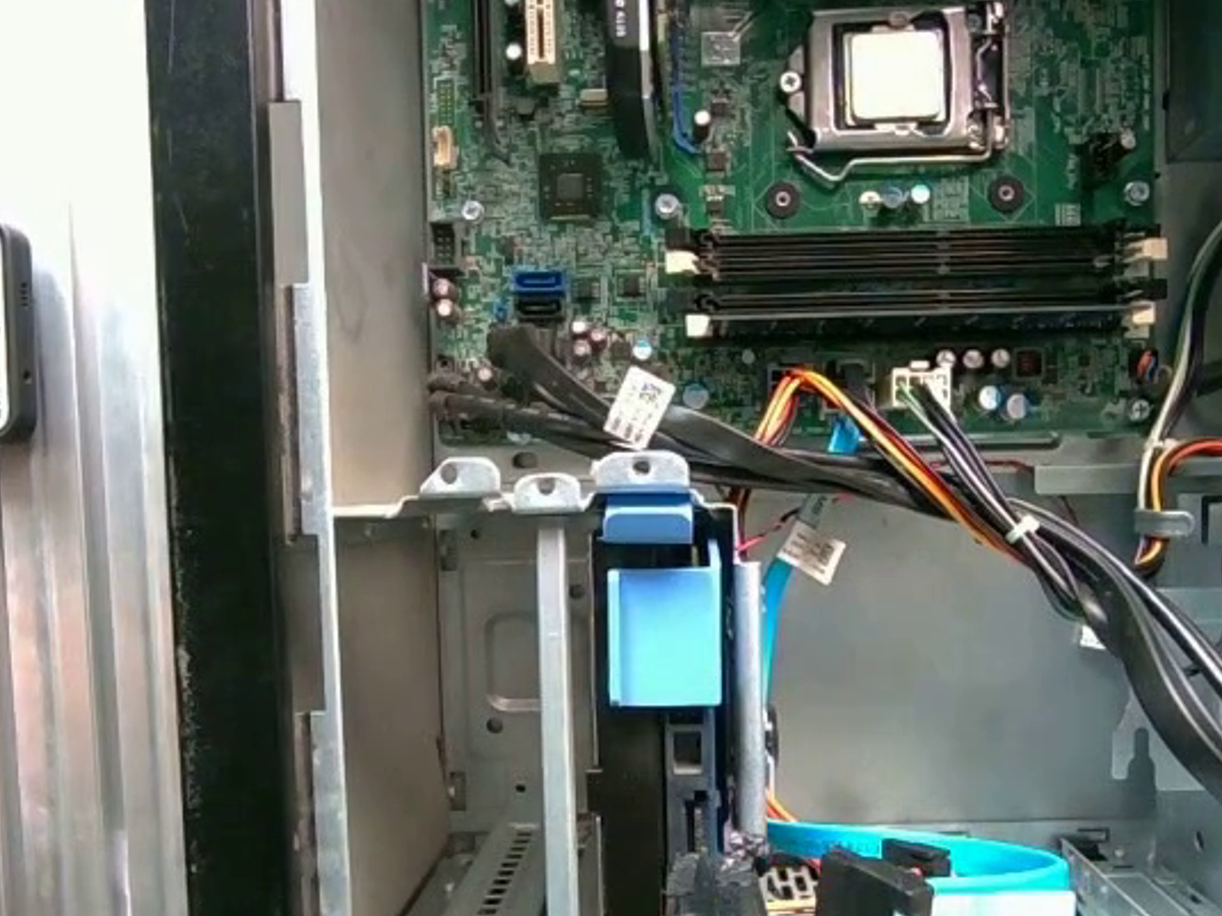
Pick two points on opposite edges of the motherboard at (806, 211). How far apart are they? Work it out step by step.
Real span ~ 24.3 cm
Opposite edges: (430, 211), (1154, 211)
Span in pixels = 1154 - 430 = 724 px
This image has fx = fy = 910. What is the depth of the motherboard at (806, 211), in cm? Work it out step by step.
Depth = focal length * real span / span in pixels = 910 * 24.3 / 724 = 30.5 cm
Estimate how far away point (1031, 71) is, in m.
0.298
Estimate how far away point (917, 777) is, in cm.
33.0
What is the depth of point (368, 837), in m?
0.231
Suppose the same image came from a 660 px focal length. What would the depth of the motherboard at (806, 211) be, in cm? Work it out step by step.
Depth = focal length * real span / span in pixels = 660 * 24.3 / 724 = 22.2 cm
